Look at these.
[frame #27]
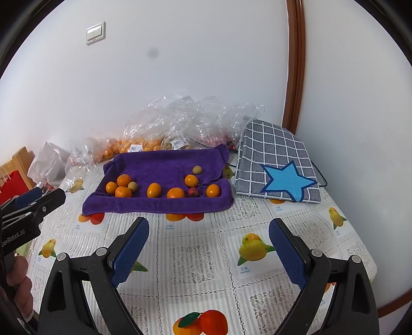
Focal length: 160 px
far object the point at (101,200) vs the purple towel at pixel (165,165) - the purple towel at pixel (165,165)
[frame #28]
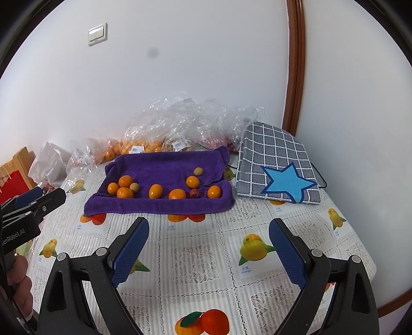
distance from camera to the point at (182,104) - 21.9 inches
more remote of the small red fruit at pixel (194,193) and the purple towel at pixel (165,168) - the purple towel
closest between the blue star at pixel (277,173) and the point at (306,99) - the blue star at pixel (277,173)
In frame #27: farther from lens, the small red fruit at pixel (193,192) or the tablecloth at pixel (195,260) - the small red fruit
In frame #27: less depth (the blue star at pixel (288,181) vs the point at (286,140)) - the blue star at pixel (288,181)
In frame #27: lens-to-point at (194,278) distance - 8.9 inches
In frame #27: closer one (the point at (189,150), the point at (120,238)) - the point at (120,238)
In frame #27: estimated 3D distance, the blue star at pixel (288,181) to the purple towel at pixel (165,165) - 14.2 inches
